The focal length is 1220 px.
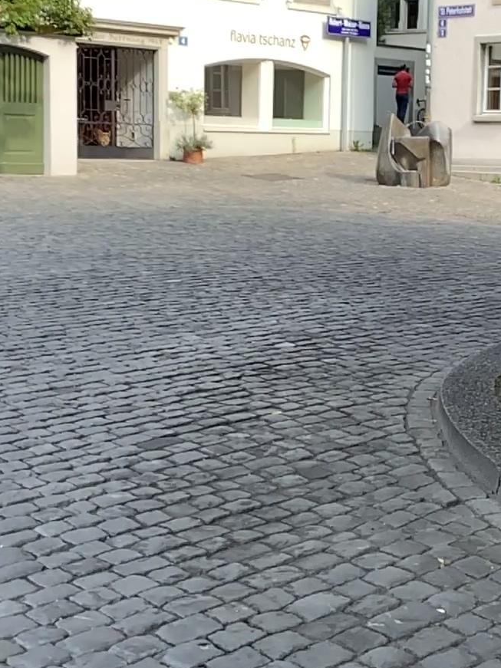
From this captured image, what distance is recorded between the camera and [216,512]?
4.36m

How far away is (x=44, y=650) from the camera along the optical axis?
3286mm

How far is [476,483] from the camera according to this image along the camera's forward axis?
4.54 m

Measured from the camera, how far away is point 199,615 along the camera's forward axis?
138 inches

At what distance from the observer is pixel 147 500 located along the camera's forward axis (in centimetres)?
448

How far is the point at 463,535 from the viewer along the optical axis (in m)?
4.09
